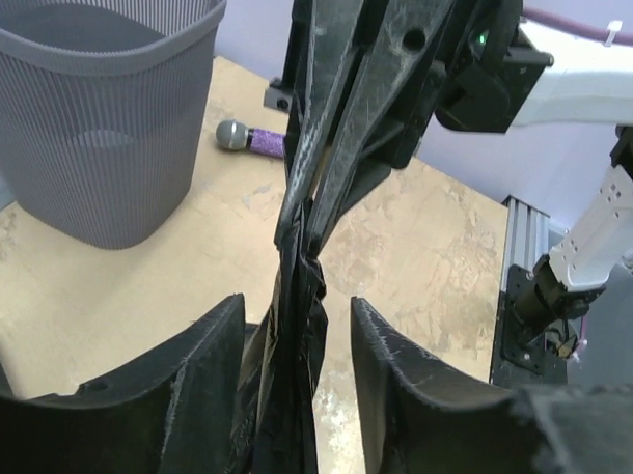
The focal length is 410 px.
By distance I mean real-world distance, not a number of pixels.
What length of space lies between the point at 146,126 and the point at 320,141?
1.078ft

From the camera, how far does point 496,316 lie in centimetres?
66.3

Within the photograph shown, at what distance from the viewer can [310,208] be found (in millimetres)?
138

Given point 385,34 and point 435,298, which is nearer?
point 385,34

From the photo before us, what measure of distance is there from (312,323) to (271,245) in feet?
1.58

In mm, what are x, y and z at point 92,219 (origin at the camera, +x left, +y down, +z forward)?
(267, -21, 480)

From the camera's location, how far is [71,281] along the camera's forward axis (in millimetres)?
496

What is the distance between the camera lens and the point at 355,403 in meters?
0.51

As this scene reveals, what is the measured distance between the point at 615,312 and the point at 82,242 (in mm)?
903

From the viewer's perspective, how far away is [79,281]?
49.8cm

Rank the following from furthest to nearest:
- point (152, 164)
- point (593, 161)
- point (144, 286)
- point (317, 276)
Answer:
1. point (593, 161)
2. point (144, 286)
3. point (152, 164)
4. point (317, 276)

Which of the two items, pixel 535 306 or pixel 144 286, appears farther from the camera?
pixel 535 306

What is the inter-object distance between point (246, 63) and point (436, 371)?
91.9 centimetres

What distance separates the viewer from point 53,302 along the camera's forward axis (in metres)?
0.47

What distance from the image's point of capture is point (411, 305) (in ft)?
2.06

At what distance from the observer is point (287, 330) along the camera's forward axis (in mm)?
136

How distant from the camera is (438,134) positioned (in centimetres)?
82.3

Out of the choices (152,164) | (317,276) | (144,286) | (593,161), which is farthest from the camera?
(593,161)

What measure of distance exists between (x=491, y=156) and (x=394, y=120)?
2.381ft

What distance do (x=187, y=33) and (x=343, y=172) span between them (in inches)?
12.18

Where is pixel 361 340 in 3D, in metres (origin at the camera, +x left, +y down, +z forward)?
(-0.013, 0.029, 0.113)

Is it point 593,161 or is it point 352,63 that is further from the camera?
point 593,161

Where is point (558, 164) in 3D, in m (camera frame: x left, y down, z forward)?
(-0.473, -0.142, 0.780)
